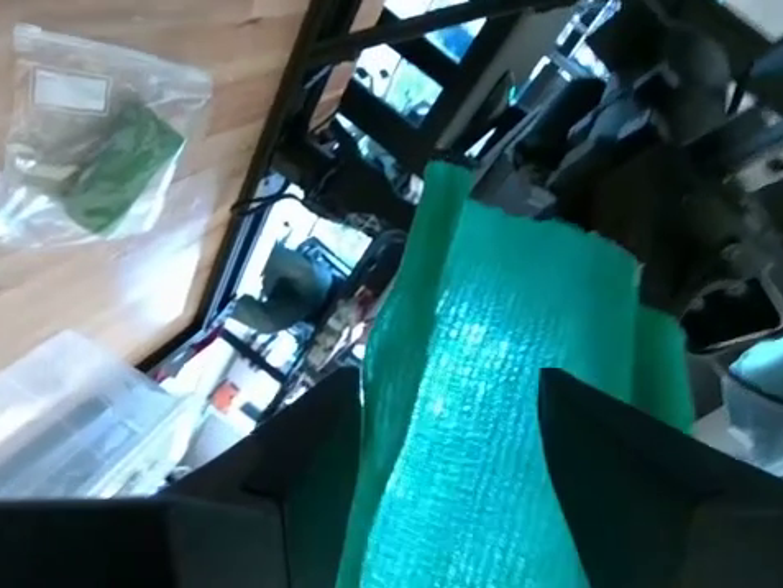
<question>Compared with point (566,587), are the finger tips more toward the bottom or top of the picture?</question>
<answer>top</answer>
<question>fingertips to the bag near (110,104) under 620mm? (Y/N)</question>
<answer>Y</answer>
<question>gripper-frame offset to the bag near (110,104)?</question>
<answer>left: 219mm, up: 52mm, forward: 302mm</answer>
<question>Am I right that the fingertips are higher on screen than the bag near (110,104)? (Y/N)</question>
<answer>N</answer>
